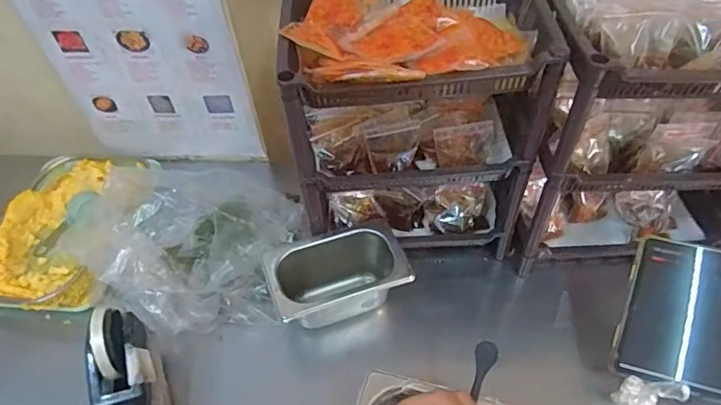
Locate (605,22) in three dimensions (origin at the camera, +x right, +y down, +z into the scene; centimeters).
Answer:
(24.0, -17.6, 49.6)

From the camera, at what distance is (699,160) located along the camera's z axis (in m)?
0.592

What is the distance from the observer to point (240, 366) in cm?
69.0

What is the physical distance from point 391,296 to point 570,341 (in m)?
0.286

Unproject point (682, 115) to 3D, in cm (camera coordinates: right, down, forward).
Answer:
(38.0, -10.2, 58.7)

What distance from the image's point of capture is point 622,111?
64.9cm

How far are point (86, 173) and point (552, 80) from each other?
75.3cm

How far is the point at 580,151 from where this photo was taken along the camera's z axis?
0.603 m

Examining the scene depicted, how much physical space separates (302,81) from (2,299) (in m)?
0.580

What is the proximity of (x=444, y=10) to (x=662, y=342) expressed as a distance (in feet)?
1.511

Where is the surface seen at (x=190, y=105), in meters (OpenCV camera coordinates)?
(-0.280, -0.158, 0.835)

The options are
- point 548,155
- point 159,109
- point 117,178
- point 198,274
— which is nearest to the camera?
point 548,155

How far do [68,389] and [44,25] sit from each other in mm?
520

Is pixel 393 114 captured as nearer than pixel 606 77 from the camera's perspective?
No

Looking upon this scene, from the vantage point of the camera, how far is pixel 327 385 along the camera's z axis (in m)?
0.723

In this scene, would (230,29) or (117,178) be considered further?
(230,29)

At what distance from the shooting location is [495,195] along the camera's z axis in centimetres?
75.1

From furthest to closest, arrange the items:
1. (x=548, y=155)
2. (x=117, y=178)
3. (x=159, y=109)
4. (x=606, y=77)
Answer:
(x=159, y=109)
(x=117, y=178)
(x=548, y=155)
(x=606, y=77)

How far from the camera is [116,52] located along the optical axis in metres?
0.765

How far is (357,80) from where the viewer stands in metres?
0.496

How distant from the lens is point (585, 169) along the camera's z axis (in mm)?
606

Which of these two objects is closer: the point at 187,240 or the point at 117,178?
the point at 117,178

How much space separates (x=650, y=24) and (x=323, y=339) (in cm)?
55.2
